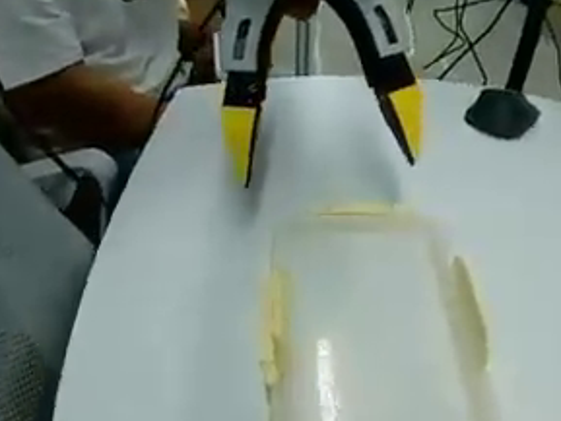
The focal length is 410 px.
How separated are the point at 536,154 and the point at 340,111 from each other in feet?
0.647

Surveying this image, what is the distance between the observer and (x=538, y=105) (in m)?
0.434

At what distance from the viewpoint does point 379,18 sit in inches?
8.89

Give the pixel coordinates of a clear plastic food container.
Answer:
(367, 379)

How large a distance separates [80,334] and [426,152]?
29.8 centimetres

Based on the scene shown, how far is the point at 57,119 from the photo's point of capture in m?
0.591

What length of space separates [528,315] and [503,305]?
0.017 m

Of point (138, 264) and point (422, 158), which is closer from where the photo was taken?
point (138, 264)

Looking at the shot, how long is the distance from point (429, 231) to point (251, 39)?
17.1 cm

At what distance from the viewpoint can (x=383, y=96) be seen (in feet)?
0.765

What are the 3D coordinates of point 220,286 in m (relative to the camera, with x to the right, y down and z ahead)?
(-0.036, 0.044, 0.240)

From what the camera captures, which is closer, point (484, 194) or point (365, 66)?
point (365, 66)

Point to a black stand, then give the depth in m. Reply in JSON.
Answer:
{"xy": [501, 109], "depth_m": 0.359}

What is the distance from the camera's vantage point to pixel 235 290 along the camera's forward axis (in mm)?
236

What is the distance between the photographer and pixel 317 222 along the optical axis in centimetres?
27.4

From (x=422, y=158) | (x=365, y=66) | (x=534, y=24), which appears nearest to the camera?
(x=365, y=66)

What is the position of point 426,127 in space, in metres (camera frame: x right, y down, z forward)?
(0.134, -0.085, 0.373)

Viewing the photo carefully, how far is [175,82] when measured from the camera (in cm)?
77.1

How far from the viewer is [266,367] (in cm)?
18.3
